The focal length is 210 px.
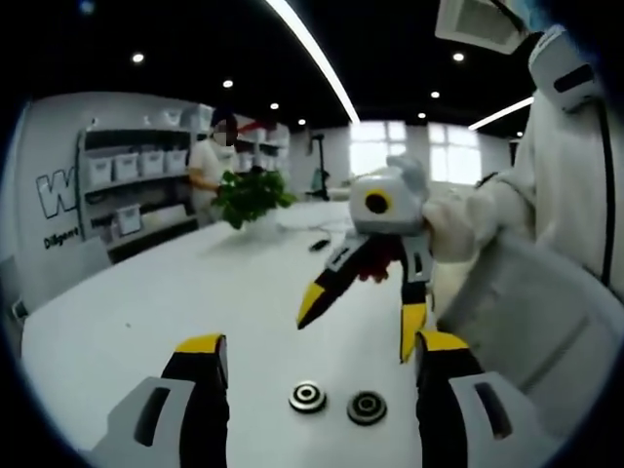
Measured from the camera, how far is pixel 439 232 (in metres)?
0.253

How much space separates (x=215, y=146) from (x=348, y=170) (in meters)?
3.952

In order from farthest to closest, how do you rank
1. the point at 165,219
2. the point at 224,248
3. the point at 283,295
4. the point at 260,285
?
the point at 165,219 → the point at 224,248 → the point at 260,285 → the point at 283,295

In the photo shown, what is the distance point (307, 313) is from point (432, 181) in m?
5.325

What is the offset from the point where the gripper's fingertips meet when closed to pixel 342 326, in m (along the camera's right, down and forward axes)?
(0.038, 0.089, 0.216)

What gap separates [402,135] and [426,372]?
547.1cm

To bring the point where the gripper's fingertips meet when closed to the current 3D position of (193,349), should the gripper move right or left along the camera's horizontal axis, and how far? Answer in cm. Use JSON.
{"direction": "left", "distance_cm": 6.5}

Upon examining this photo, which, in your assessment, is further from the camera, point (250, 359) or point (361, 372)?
point (250, 359)

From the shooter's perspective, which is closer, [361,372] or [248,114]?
[361,372]

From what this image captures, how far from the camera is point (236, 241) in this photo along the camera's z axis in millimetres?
855

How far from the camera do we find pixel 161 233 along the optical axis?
2013 millimetres

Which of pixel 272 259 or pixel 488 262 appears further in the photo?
pixel 272 259

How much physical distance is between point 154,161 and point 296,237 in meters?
1.888

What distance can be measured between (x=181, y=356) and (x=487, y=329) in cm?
34.7

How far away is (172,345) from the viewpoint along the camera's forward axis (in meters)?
0.261

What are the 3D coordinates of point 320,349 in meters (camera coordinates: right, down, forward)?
(0.003, 0.165, 0.282)

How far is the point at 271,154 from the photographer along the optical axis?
395.8 cm

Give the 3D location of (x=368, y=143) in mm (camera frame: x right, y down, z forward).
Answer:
(1235, -2388, 4684)

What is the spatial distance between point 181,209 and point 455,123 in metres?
6.112

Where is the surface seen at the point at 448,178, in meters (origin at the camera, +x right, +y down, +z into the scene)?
(3.248, -1.524, 4.321)

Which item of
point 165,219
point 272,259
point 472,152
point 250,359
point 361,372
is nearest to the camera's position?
point 361,372

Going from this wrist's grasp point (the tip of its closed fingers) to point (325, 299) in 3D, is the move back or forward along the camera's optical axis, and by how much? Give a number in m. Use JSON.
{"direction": "forward", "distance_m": 0.089}

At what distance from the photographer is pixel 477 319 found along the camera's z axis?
23.6cm

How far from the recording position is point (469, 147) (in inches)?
154.55

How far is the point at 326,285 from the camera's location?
210 millimetres

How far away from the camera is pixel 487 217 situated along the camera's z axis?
0.747ft

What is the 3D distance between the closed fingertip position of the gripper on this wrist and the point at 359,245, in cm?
12.9
